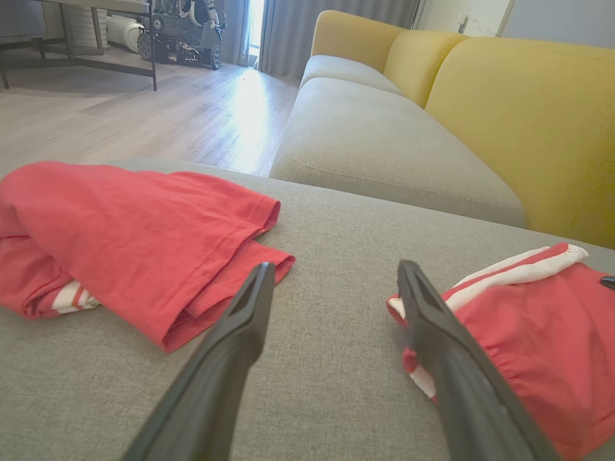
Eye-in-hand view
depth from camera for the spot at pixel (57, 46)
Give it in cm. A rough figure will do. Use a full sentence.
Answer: The spot at pixel (57, 46) sits 240 centimeters from the camera.
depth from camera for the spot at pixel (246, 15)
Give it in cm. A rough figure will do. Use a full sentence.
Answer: The spot at pixel (246, 15) sits 321 centimeters from the camera.
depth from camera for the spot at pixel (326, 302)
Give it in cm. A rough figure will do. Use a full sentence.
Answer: The spot at pixel (326, 302) sits 24 centimeters from the camera.
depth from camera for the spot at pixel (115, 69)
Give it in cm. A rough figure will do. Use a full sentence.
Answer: The spot at pixel (115, 69) sits 196 centimeters from the camera.
